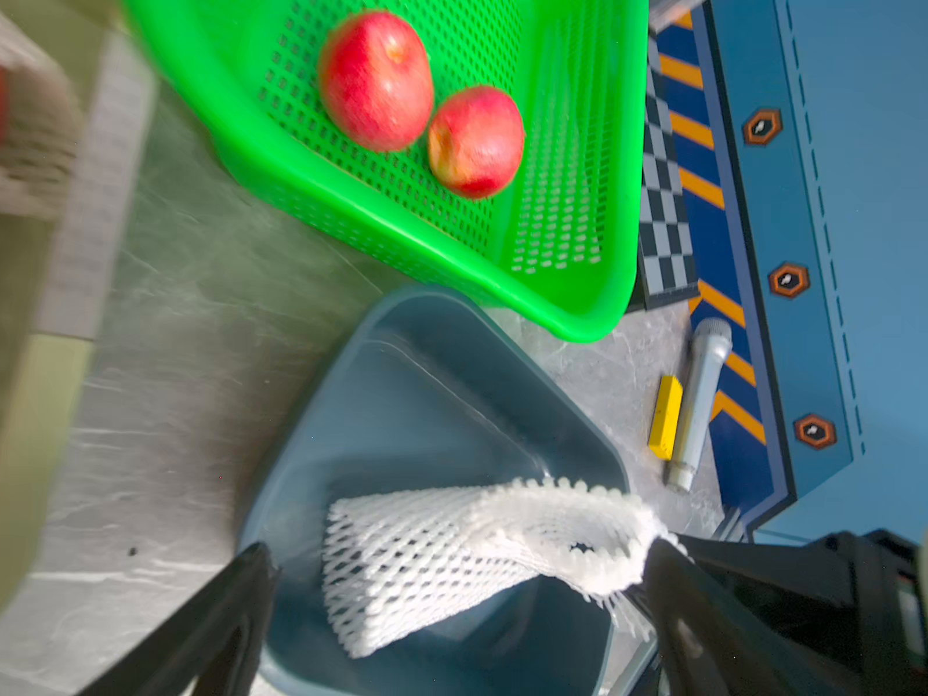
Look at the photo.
Q: Figure out whether the yellow block at pixel (661, 443) lies left or right of the hand. Format: JSON
A: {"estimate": "right"}
Q: to reach the bare red apple at pixel (375, 71) do the jaws go right? Format: JSON
A: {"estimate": false}
Q: How much up-down offset separates the bare red apple at pixel (375, 71) from the TCP's approach line in the tool frame, in cm? Format: JSON Positive means up.
A: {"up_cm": 11.3}
Q: How far forward along the tool axis does the bare red apple at pixel (375, 71) sit relative to the gripper's fingertips, in cm? Format: JSON
A: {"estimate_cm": 16.4}
